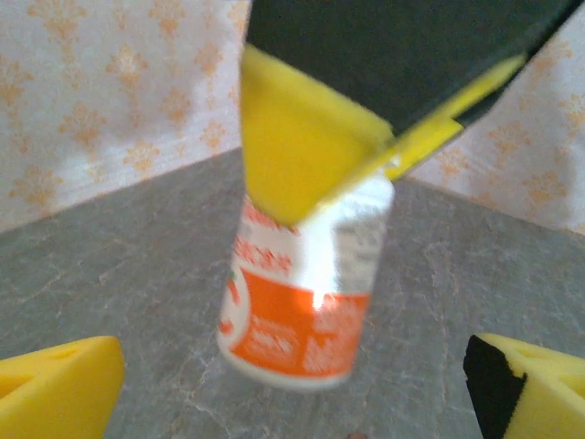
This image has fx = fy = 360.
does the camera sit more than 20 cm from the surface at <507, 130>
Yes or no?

Yes.

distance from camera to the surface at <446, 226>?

~50.2 cm.

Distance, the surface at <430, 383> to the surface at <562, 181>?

~43.6 cm.

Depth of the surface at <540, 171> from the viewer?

~55.1 cm.

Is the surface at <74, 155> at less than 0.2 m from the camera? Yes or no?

No.

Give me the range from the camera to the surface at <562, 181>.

~54.0 cm.

